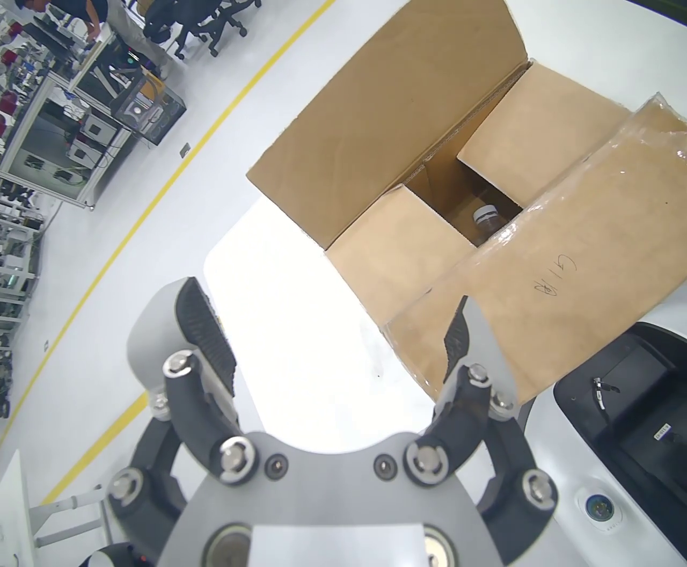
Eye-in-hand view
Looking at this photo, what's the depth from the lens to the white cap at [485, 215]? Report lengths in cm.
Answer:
approx. 35.5cm
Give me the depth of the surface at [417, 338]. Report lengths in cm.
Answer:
approx. 24.5cm
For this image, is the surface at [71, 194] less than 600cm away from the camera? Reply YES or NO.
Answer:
YES
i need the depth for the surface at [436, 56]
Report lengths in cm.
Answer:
approx. 25.1cm
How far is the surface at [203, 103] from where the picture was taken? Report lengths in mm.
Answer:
approx. 2145mm
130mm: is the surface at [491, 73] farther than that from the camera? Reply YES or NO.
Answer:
YES
